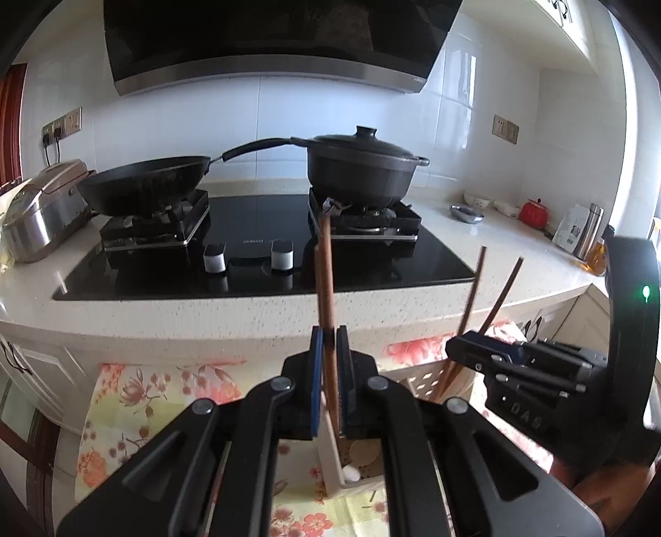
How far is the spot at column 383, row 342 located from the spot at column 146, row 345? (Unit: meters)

0.31 m

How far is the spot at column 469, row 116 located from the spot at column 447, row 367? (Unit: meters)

0.96 m

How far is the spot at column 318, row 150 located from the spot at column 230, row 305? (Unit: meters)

0.31 m

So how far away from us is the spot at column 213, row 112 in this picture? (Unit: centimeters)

59 cm

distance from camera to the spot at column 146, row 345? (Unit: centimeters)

25 cm

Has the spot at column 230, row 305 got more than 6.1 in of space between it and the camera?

yes

